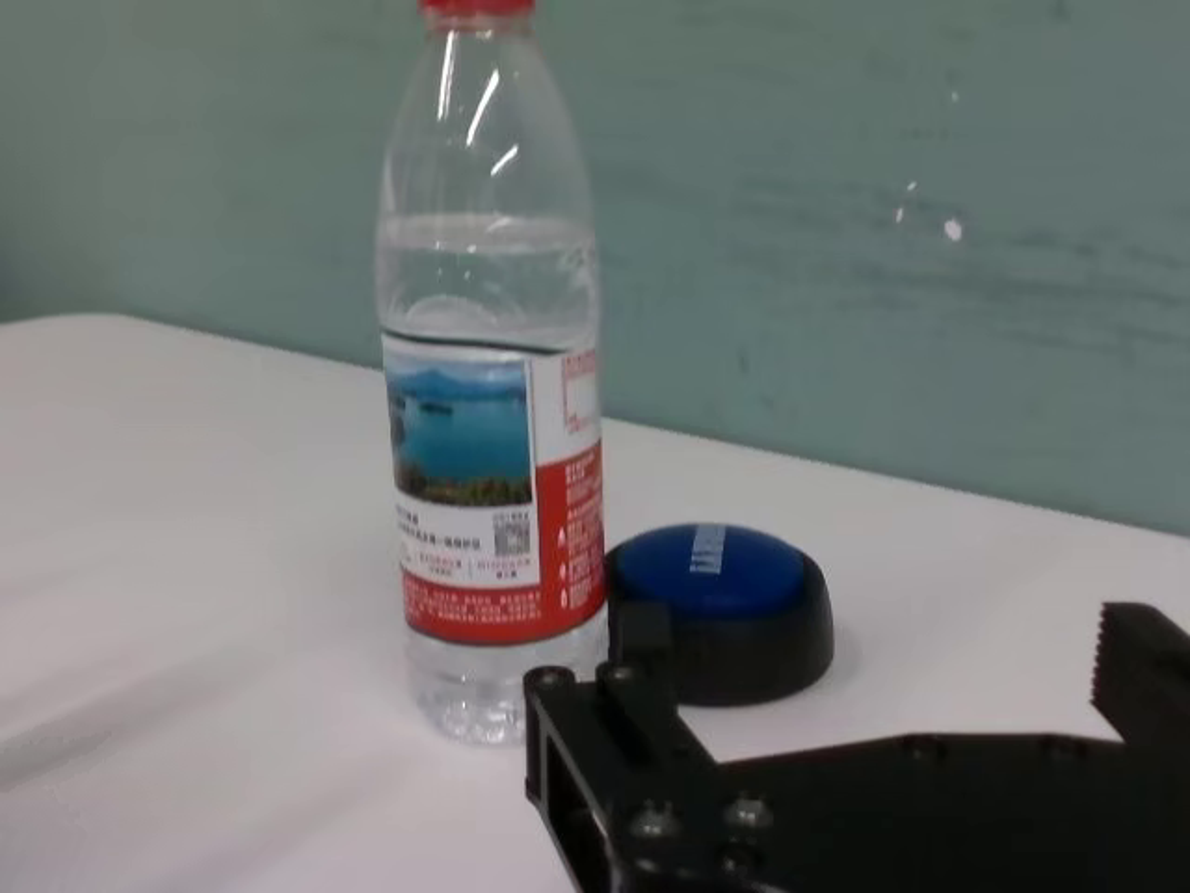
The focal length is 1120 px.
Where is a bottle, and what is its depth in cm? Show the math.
Location: (486, 240)
Opposite edges: (386, 375), (598, 366)
Apparent size = √((598 - 386)² + (375 - 366)²) = 212 px
True size ≈ 5.9 cm
Distance = focal length × true size / apparent size = 1120 × 5.9 / 212 = 31.2 cm
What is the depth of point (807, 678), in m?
0.373
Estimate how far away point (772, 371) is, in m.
0.598
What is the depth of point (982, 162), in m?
0.507
